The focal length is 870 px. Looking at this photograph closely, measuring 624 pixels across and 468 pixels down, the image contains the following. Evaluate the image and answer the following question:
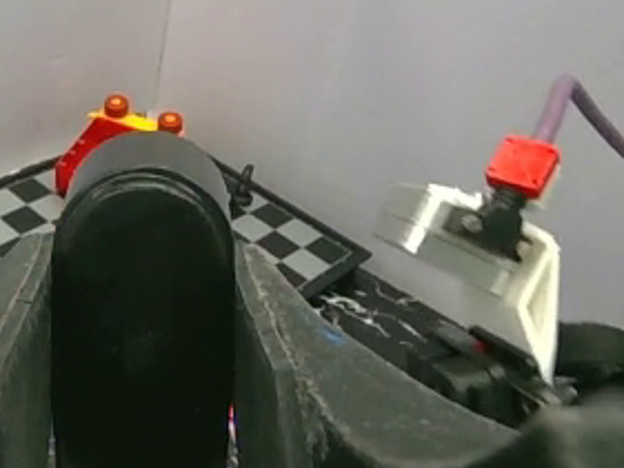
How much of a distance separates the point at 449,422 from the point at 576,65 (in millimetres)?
714

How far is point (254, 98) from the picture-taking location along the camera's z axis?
3.158 feet

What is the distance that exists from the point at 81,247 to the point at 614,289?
0.749 meters

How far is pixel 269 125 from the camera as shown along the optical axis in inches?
37.81

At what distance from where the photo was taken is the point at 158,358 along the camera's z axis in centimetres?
13.2

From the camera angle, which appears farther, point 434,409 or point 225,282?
point 225,282

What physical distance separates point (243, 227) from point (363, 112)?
16.7cm

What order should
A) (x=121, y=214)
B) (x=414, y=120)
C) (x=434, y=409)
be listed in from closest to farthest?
(x=434, y=409) < (x=121, y=214) < (x=414, y=120)

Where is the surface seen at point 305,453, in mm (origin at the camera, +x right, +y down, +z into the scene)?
(-1, 21, 87)

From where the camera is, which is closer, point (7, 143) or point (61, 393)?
point (61, 393)

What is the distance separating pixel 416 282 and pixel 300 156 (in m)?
0.178

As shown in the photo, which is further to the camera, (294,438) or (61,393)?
(61,393)

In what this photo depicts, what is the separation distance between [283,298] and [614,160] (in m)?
0.696

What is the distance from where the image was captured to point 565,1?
0.735 m

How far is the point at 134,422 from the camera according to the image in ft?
0.443

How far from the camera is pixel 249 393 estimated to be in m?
0.119

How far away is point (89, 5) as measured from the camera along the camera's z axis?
2.910 feet

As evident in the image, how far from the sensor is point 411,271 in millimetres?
913

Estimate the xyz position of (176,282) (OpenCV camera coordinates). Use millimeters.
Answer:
(-20, 7, 128)

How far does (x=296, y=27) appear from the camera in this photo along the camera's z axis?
89.6cm

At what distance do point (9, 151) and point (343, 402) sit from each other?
88.1 cm

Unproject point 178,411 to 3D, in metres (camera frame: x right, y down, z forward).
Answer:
(-0.021, 0.027, 0.135)

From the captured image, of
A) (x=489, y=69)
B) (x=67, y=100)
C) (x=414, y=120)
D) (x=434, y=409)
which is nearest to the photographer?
(x=434, y=409)
